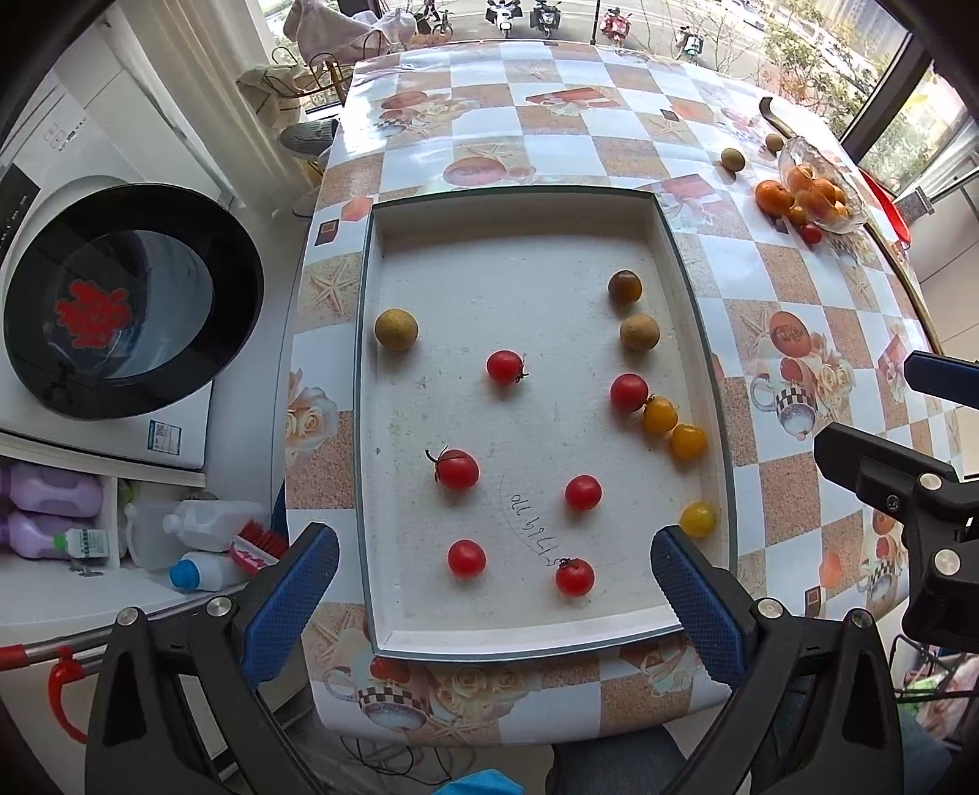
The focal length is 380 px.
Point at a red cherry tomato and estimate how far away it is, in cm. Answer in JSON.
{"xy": [467, 559], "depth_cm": 19.3}
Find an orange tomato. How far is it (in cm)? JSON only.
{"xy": [773, 197], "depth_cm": 24.0}
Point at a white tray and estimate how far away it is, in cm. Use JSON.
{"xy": [491, 269], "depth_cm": 24.9}
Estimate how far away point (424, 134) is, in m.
0.289
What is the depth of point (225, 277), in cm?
43.8
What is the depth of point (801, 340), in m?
0.236
